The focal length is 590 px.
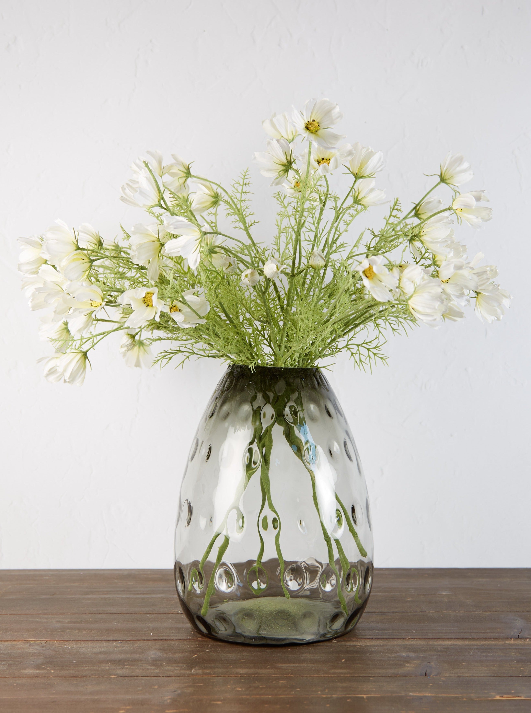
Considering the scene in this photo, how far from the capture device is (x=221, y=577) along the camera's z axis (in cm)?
72

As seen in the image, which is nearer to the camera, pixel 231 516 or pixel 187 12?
pixel 231 516

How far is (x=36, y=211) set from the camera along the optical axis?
98 cm

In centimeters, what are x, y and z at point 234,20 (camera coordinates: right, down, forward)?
(-5, -55, 97)

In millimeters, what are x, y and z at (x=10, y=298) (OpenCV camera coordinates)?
(-428, -98, 993)

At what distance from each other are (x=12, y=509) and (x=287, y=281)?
0.61 meters

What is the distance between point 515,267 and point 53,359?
0.76 metres

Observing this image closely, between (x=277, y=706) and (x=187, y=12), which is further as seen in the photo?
(x=187, y=12)

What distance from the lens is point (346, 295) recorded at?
71 centimetres

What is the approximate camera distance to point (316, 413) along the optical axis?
0.74 meters

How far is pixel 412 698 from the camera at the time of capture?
64 centimetres

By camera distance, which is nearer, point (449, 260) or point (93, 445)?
point (449, 260)

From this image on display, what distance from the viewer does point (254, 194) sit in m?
0.97

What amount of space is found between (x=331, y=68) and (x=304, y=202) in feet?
1.37

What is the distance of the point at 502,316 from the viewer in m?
0.85

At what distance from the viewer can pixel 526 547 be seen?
1.04m

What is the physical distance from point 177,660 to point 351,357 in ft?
1.57

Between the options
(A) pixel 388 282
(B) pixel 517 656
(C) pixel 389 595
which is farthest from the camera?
(C) pixel 389 595

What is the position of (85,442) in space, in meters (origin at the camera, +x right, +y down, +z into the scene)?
(-0.31, 0.15, 1.01)

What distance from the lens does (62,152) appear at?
98 centimetres

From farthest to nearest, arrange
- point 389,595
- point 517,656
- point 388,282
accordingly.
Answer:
point 389,595 > point 517,656 > point 388,282

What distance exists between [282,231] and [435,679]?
22.9 inches

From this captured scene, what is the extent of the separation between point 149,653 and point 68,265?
0.48 metres
